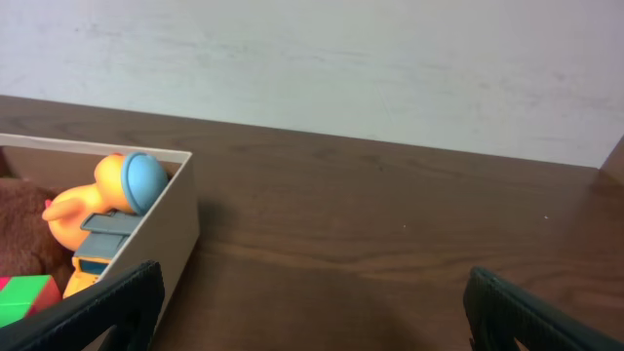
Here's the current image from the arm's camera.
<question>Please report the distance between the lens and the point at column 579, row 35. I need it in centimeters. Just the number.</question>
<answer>50</answer>
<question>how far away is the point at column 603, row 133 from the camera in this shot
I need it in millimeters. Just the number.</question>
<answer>574</answer>
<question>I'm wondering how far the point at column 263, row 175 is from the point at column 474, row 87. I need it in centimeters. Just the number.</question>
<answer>39</answer>
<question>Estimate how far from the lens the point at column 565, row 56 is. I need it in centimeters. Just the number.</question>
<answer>51</answer>
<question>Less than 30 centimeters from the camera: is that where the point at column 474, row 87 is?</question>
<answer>No</answer>
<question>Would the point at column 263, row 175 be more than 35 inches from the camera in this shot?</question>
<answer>No</answer>
